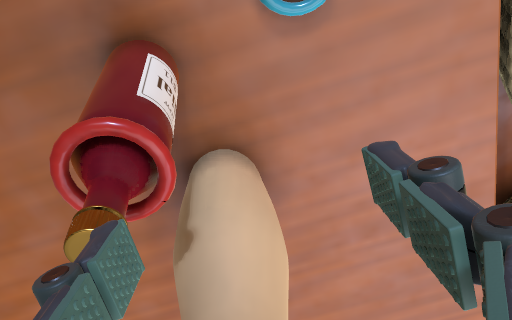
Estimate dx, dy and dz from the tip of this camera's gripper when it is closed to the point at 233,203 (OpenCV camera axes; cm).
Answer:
(-1.7, 1.3, 22.0)

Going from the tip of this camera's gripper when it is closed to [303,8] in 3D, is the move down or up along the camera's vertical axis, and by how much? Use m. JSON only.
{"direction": "up", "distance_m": 0.160}

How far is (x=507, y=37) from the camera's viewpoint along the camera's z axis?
50.5 cm

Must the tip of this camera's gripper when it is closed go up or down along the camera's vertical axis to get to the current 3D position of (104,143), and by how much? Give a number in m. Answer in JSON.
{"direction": "up", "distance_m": 0.035}

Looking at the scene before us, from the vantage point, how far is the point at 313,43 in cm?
43.4

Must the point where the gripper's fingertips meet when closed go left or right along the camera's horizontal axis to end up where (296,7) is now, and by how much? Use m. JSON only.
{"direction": "right", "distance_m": 0.038}

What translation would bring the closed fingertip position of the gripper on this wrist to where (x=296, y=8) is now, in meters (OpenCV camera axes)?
(0.038, -0.160, 0.234)

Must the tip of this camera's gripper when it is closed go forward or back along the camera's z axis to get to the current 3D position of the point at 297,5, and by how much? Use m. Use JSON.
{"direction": "forward", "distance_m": 0.234}

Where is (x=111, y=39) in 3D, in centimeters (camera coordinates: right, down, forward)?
(-13.2, -11.0, 41.2)

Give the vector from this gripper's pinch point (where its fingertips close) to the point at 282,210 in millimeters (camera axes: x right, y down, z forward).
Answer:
(34, 36, 375)

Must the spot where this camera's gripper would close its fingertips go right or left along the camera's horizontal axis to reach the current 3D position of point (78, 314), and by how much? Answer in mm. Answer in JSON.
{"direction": "left", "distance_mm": 49}

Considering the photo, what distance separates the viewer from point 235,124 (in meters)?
0.473

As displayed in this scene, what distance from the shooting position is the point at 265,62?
1.442 ft

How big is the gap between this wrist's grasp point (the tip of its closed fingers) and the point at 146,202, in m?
0.152

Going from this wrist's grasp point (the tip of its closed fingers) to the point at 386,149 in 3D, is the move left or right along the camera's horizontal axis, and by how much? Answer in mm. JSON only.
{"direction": "right", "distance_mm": 49}

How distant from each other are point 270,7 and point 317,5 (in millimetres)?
42

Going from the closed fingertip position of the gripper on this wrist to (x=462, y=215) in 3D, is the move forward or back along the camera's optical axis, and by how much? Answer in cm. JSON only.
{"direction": "back", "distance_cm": 5.5}

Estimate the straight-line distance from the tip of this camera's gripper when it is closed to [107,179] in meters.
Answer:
0.130
